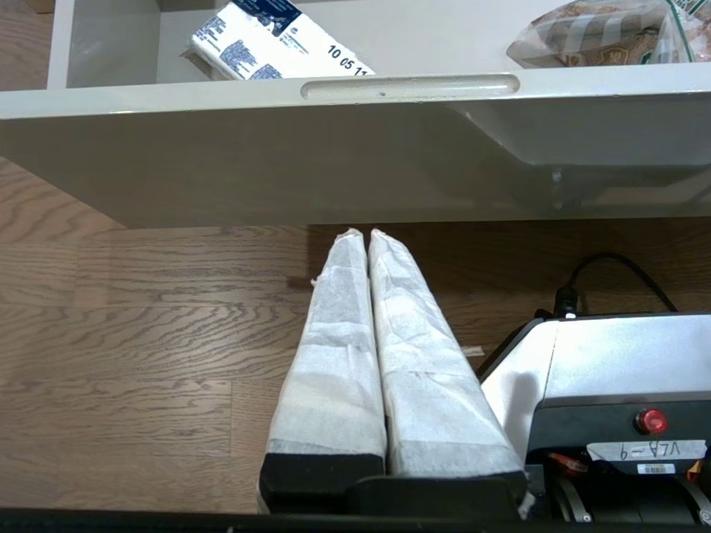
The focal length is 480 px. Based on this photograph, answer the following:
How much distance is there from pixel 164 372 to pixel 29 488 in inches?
12.03

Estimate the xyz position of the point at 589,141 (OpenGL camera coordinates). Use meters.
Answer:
(0.151, 0.081, -0.323)

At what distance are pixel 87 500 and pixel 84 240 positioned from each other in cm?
46.3

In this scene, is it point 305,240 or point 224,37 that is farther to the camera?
point 305,240

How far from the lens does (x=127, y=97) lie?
10.58 inches

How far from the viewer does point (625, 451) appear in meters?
0.57

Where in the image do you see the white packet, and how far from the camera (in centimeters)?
[274, 44], 47.2 centimeters

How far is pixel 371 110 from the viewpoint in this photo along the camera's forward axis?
0.28 metres

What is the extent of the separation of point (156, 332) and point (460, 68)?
65.5 cm

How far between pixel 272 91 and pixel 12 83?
98.7 centimetres

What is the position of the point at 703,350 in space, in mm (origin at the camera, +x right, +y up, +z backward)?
(407, -99, -587)

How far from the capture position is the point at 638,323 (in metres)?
0.59

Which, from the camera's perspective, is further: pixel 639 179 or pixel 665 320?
pixel 665 320

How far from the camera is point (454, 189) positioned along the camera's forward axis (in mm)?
403

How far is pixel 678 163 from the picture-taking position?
36.4 cm

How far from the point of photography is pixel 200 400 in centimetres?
81.2

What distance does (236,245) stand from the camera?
0.87 m

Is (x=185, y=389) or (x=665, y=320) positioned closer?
(x=665, y=320)
